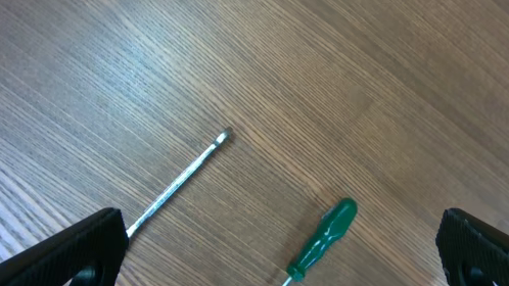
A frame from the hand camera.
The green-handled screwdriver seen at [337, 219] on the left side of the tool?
no
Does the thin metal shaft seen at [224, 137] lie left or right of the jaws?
left
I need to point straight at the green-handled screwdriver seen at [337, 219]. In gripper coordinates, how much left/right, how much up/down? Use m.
right: 0.041 and down: 0.119
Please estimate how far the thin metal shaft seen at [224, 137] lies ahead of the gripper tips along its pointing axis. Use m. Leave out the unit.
0.151
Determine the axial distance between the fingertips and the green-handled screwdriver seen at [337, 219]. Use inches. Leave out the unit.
4.8
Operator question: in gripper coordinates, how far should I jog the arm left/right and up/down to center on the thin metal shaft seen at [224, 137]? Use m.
left: 0.047 and down: 0.063
